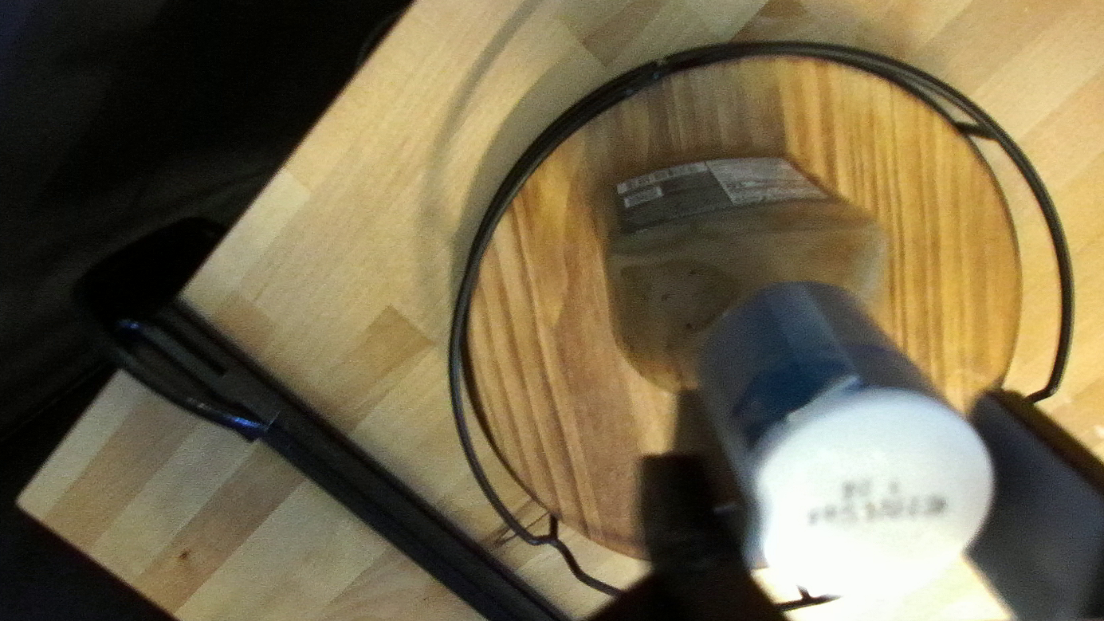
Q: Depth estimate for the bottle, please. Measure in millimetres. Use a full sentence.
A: The range from the camera to the bottle is 137 millimetres.
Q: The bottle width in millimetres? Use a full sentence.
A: Edge to edge, the bottle spans 60 millimetres.
